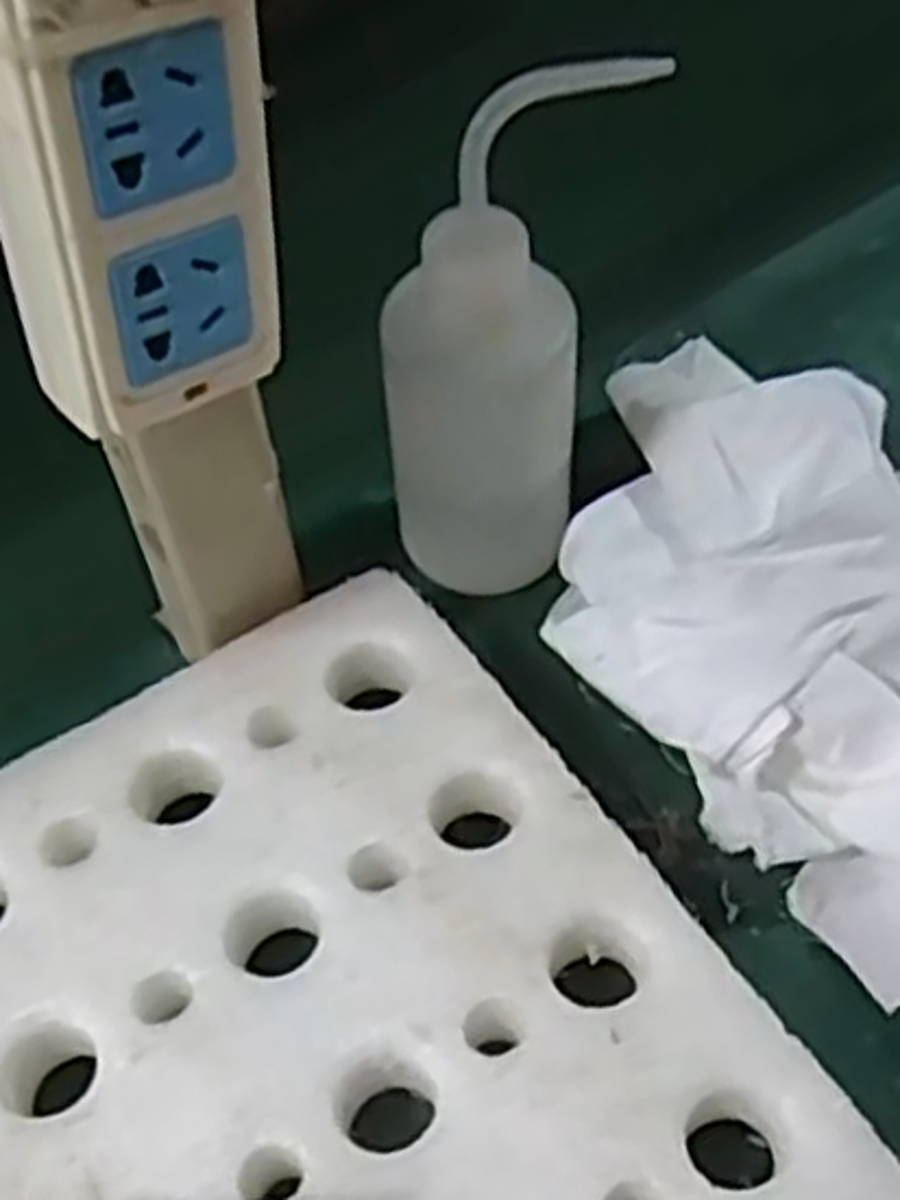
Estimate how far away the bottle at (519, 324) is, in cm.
43.8
